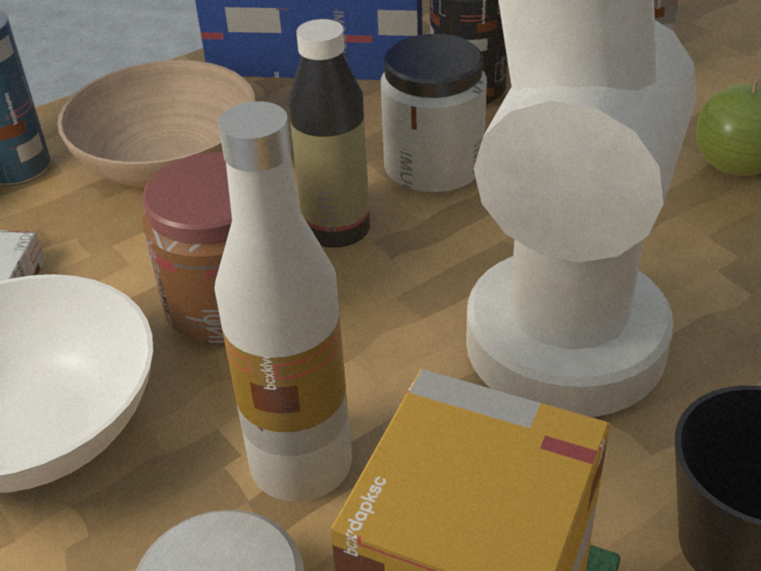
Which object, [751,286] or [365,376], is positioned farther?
[751,286]

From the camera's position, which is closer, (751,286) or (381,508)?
(381,508)

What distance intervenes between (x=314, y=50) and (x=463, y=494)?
0.401m

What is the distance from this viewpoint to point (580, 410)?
0.599 metres

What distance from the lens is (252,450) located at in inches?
21.93

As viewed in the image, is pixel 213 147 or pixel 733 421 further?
pixel 213 147

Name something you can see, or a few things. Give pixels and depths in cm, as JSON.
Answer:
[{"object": "bottle", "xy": [280, 316], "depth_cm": 47.8}, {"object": "jar", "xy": [432, 111], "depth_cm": 72.9}]

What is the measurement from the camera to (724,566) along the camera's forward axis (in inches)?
19.71

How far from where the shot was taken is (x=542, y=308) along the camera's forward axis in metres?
0.590

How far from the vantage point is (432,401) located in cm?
34.2

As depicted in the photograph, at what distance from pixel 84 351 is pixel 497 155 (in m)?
0.301

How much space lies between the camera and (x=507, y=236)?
29.15 inches

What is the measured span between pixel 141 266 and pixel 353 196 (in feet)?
0.529

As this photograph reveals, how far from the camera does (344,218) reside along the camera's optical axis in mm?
723

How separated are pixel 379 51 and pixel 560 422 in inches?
24.40

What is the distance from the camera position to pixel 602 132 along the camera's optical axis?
19.00 inches

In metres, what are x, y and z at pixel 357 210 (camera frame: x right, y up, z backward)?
(-0.017, 0.053, -0.725)

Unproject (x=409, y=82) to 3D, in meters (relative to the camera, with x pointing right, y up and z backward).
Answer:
(0.021, 0.144, -0.722)
